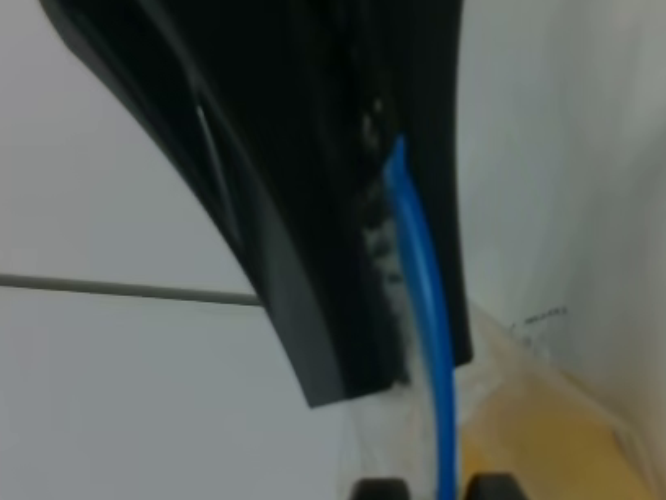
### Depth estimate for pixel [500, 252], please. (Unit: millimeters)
411 mm

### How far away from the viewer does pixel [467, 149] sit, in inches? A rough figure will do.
18 in

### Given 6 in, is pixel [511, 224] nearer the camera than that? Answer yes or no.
No

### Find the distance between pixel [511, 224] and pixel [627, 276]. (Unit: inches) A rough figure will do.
4 in

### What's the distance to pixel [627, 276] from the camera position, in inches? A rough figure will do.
12 in

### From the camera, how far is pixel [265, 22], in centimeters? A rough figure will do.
14 cm

